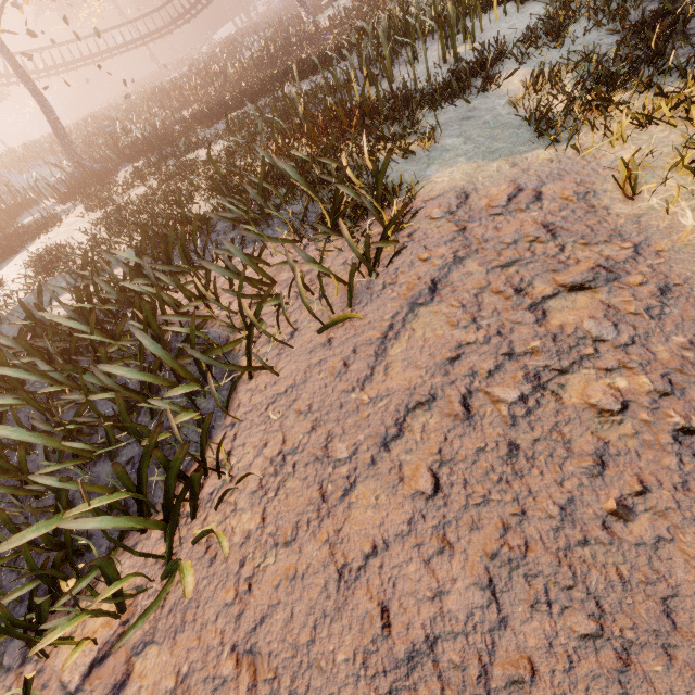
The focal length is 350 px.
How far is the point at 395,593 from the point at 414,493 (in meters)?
0.49

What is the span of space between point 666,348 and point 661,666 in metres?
1.72

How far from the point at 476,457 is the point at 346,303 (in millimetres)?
1910

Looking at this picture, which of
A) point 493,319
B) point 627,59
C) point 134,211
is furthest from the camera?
point 134,211

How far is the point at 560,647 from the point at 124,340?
4.50 meters

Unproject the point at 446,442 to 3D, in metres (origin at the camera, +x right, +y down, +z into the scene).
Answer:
(0.61, 0.59, 2.15)

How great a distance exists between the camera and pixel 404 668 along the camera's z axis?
150cm

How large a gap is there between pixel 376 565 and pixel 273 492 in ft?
2.70

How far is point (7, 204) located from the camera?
14.5 metres

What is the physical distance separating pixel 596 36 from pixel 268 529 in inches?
327

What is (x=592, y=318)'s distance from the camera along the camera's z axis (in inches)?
98.7

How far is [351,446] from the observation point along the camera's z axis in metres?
2.33

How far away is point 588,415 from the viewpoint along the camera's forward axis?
80.2 inches

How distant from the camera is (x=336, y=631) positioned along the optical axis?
5.48 ft

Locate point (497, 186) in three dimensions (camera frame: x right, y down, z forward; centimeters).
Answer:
(175, -188, 405)

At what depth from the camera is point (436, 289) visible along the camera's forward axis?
125 inches

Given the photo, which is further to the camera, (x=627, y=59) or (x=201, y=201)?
(x=201, y=201)

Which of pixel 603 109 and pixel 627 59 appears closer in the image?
pixel 603 109

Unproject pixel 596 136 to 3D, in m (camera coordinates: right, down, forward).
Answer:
(2.91, -2.47, 4.06)

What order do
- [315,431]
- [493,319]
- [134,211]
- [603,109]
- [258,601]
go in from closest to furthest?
1. [258,601]
2. [315,431]
3. [493,319]
4. [603,109]
5. [134,211]

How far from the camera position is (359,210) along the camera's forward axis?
4320 millimetres

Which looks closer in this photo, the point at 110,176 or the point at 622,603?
the point at 622,603

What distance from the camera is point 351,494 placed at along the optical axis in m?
2.10
